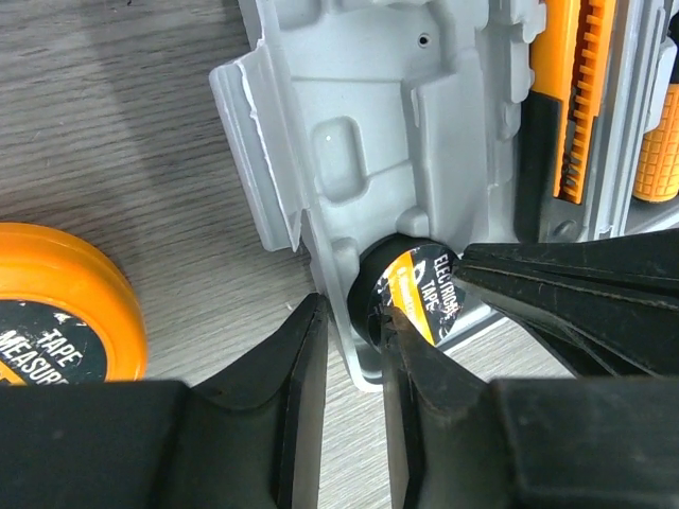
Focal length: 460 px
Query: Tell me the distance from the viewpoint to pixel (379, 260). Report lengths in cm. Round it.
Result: 15 cm
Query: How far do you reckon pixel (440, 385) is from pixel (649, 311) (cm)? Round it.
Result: 6 cm
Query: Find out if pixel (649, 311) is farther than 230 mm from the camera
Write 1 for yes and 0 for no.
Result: 0
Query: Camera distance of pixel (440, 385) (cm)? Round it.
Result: 8 cm
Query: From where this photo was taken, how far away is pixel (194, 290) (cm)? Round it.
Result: 14 cm
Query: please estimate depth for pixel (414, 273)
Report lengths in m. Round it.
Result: 0.15 m
